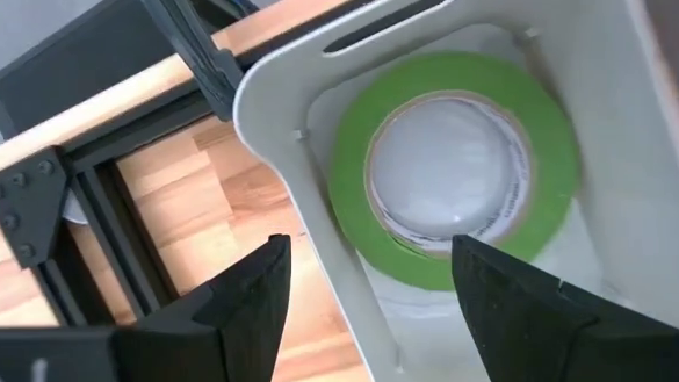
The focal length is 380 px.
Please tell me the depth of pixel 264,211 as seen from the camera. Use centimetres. Estimated at 23.1 cm.
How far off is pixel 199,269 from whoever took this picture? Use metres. Estimated at 0.245 m.
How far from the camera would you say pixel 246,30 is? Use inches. I'd estimate 8.2 in.
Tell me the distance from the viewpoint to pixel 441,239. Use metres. I'd say 0.204 m.
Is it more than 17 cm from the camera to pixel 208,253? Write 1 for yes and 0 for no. 1
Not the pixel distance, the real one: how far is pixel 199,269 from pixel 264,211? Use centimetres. Somewhere around 6.1 cm.
